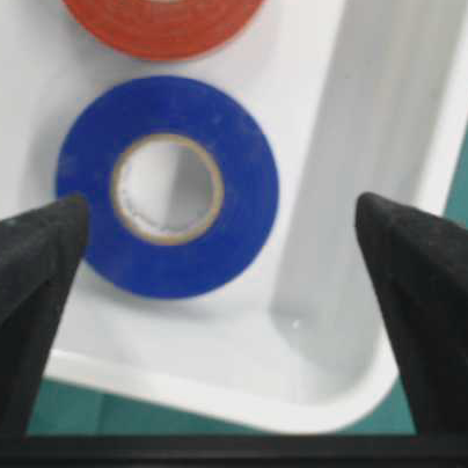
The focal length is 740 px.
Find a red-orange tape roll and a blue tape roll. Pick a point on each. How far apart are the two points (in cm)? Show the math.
Red-orange tape roll: pixel (148, 27), depth: about 23.6 cm
Blue tape roll: pixel (140, 108), depth: about 24.2 cm
Gap in the image plane: about 2.6 cm
Depth gap = 24.2 - 23.6 = 0.6 cm
Total distance = sqrt(gap in the image plane^2 + depth gap^2) = sqrt(2.6^2 + 0.6^2) = 2.7 cm
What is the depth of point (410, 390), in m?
0.133
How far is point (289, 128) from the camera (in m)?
0.261
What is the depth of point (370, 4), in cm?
25.5
